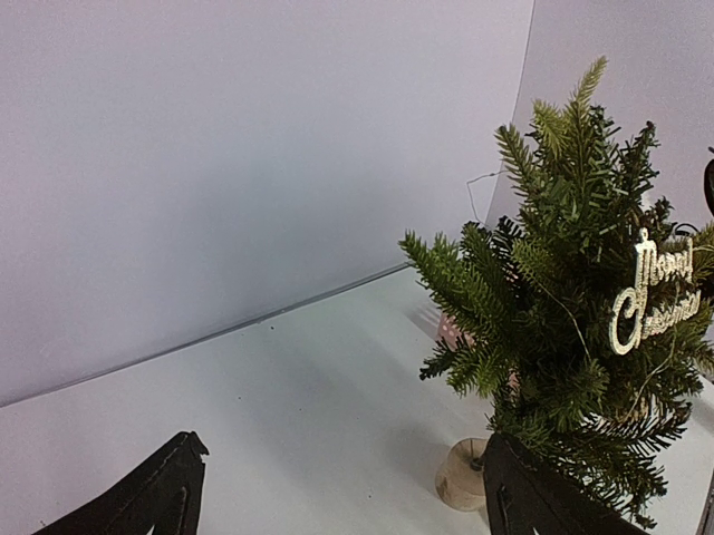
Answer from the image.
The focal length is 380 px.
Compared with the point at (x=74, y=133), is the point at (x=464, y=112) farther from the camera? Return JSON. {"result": true}
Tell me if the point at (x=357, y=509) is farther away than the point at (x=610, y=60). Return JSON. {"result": false}
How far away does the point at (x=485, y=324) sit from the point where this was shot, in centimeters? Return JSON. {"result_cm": 19.3}
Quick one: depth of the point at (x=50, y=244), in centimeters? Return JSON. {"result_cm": 35.3}
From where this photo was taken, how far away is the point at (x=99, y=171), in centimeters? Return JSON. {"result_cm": 35.7}
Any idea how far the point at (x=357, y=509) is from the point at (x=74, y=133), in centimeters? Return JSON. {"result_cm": 50.1}
